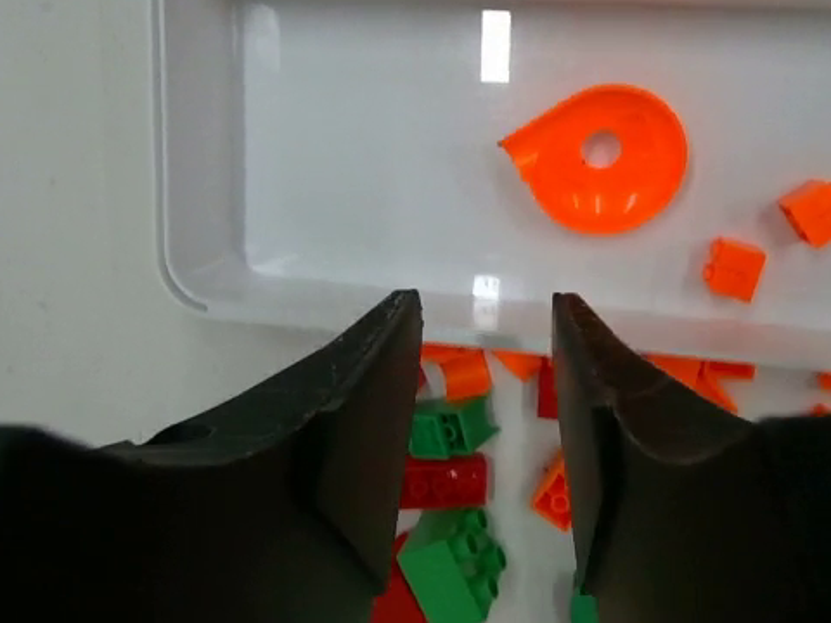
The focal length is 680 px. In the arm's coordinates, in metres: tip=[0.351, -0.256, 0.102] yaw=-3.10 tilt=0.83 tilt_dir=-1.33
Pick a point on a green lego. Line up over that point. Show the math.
Green lego: pixel (450, 559)
Going straight down, the gripper lands at: (540, 261)
Error right in the picture ≈ -0.026 m
Error up in the picture ≈ -0.096 m
Picture right, in the arm's axes = (cos(yaw), sin(yaw)) = (cos(-3.10), sin(-3.10)) = (-0.999, -0.042)
Picture up, in the arm's axes = (-sin(yaw), cos(yaw)) = (0.042, -0.999)
Move = error right × picture right + error up × picture up = -0.026 × (-0.999, -0.042) + (-0.096) × (0.042, -0.999) = (0.022, 0.097) m
Target = tip + move = (0.351, -0.256) + (0.022, 0.097) = (0.373, -0.159) m
Distance to move = √(0.022² + 0.097²) = 0.099 m
Lined up already (within 0.02 m)? 0.099 ≥ 0.02, so no
